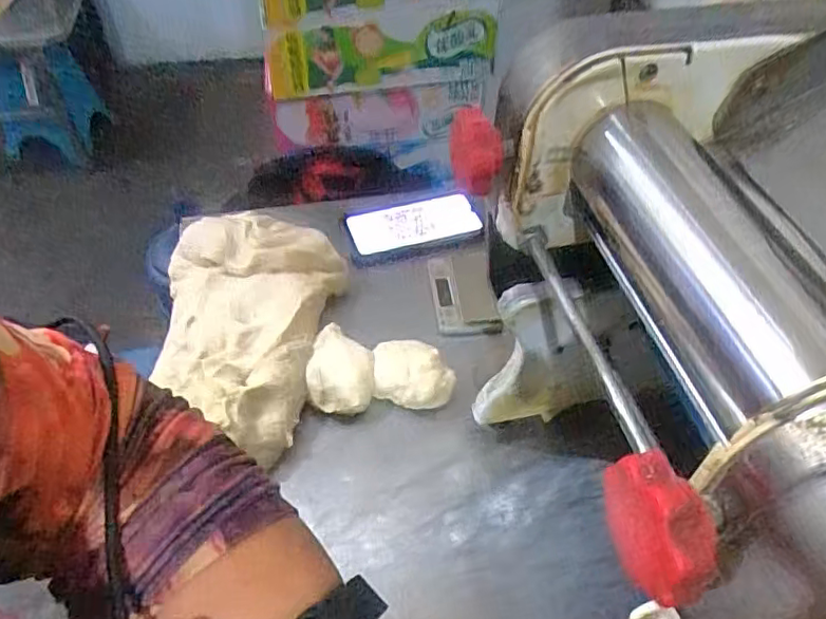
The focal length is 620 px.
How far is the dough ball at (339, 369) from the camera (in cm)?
59.2
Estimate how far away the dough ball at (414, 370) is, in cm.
60.2
